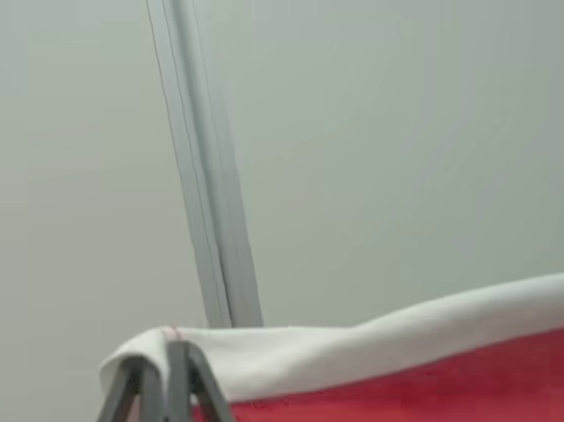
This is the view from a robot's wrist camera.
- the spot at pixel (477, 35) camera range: 0.86 m.
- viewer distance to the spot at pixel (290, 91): 0.71 m.
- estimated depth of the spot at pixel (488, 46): 0.87 m.
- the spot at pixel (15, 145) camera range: 0.54 m.
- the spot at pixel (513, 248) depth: 0.86 m.
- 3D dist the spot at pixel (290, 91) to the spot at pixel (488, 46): 0.32 m.
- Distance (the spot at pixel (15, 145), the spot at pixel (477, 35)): 0.62 m.
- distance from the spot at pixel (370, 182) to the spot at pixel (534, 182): 0.28 m.
